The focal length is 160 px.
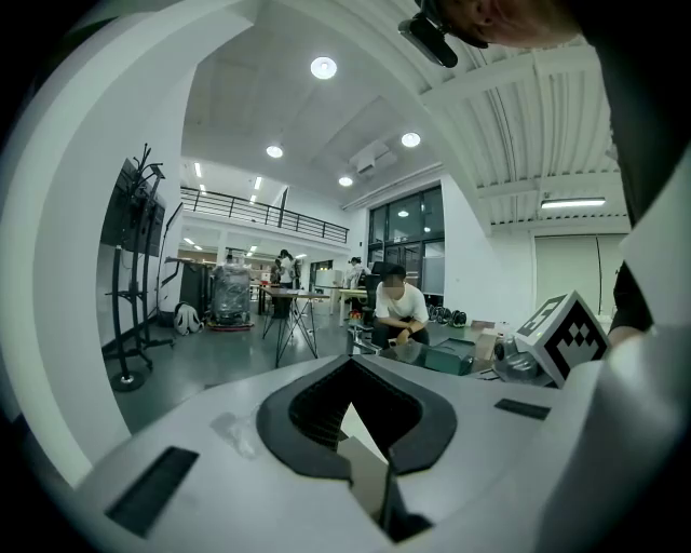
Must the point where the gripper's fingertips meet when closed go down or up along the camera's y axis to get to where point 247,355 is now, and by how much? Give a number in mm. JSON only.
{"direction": "down", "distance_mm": 827}

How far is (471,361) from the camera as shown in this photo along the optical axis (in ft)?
1.771

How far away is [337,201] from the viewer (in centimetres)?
691.4

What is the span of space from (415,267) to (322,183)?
16.354ft

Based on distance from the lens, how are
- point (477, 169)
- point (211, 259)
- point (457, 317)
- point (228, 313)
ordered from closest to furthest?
point (477, 169), point (228, 313), point (457, 317), point (211, 259)

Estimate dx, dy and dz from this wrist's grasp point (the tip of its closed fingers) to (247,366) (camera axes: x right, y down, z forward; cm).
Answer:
(-98.9, 83.3, 121.6)

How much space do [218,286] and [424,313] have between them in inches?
107.00

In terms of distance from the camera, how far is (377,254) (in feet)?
22.573

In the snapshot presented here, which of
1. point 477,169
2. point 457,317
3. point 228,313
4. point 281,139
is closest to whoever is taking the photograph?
point 477,169

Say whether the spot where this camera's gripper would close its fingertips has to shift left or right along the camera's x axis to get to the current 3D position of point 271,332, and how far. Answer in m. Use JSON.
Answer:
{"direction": "left", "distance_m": 1.246}

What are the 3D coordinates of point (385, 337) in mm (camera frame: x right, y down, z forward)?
(321, 527, 1329)

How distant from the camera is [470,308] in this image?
3.744m

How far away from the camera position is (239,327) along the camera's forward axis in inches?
87.83

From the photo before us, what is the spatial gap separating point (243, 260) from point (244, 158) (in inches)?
187.74

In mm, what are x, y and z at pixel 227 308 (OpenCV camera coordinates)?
(-1900, 509, 2198)

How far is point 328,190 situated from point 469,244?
18.451 feet

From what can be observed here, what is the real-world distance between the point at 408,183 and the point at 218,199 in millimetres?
6661

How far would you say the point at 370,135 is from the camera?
13.360ft

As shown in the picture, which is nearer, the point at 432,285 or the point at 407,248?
the point at 432,285

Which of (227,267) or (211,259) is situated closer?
(227,267)

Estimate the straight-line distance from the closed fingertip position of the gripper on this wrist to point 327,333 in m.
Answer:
2.834

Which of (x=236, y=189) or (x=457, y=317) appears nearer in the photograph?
(x=457, y=317)

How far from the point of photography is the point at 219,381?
99.0 cm

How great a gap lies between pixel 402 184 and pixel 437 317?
4647mm

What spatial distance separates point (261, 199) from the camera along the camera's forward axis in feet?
23.468

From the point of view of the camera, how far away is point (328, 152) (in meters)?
4.886

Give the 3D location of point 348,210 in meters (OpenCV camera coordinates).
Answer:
(-0.011, -3.077, 7.297)
